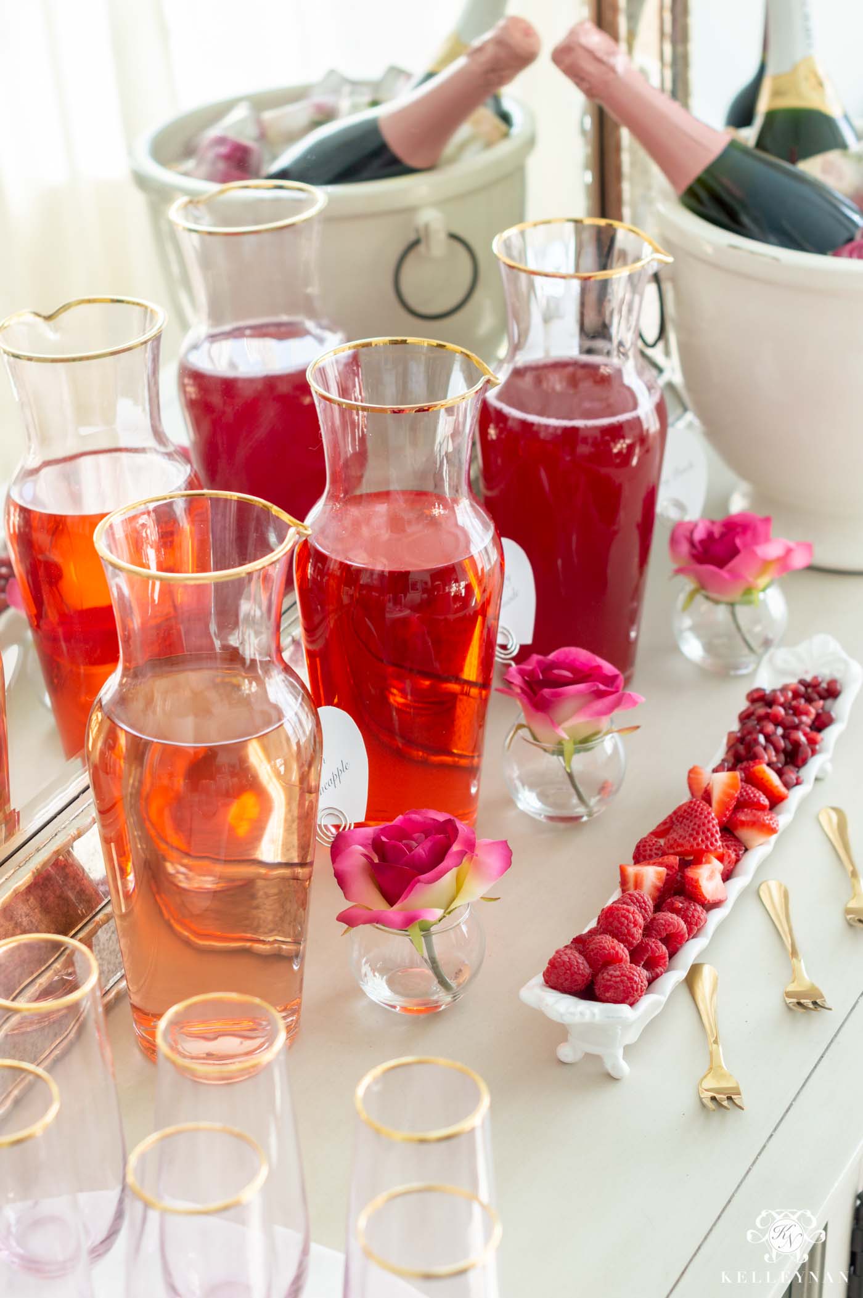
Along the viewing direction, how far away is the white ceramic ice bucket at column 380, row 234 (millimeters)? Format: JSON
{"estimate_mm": 1362}
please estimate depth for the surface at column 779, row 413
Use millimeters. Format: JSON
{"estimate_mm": 1318}
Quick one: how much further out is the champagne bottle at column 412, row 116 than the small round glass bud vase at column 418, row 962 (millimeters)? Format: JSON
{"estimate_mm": 292}
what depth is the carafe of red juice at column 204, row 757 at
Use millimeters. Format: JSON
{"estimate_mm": 938}
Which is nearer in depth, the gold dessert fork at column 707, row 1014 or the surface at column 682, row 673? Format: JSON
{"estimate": "gold dessert fork at column 707, row 1014"}
